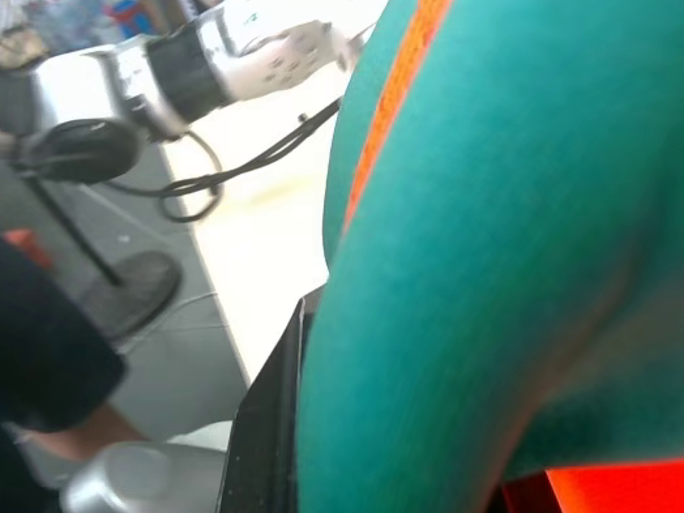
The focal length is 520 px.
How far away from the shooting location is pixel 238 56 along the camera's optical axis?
0.315 m

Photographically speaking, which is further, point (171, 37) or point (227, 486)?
point (171, 37)

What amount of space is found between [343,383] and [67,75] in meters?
0.340

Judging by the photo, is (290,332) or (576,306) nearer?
(576,306)

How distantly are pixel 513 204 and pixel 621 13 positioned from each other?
0.065 feet

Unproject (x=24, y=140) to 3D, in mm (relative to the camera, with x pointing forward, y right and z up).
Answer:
(320, -201, 73)

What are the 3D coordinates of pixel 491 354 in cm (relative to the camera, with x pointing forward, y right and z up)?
(5.3, 1.5, -1.0)

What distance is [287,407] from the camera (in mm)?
66

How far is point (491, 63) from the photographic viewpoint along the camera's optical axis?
5.1 cm

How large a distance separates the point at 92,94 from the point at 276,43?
4.70 inches

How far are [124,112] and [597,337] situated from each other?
32.7 cm

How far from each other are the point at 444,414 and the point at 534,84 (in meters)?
0.034

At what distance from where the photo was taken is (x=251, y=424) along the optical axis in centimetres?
6.7

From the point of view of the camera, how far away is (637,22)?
0.049 meters

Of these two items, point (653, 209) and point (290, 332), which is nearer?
point (653, 209)

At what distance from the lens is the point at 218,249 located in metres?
0.399

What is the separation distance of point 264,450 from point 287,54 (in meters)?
0.293

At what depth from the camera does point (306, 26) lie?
0.308 meters

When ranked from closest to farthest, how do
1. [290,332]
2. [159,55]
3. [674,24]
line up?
[674,24] < [290,332] < [159,55]

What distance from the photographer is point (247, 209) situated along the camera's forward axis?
16.57 inches

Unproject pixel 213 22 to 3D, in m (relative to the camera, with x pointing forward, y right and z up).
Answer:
(0.317, -0.079, 0.143)

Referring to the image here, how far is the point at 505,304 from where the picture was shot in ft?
0.171

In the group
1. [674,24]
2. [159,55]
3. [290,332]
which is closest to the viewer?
[674,24]
